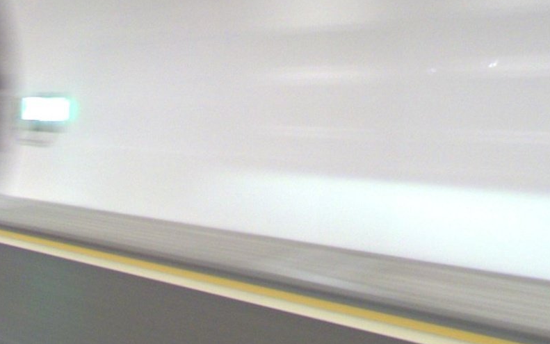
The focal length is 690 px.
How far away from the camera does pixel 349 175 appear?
691 centimetres

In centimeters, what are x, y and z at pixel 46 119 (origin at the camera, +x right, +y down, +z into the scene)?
(-332, -73, 987)

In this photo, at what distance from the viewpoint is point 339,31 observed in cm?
688

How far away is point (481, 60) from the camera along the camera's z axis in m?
6.10

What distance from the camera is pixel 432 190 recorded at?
6355mm

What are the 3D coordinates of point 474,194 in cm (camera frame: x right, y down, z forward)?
(170, 17, 611)

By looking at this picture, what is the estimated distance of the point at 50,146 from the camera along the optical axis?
390 inches

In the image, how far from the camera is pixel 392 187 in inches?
260

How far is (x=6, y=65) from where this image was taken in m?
10.6

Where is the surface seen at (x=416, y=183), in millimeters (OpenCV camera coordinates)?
(1279, 89, 6459)

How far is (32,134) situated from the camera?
1023 centimetres

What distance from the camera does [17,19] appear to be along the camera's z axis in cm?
1009
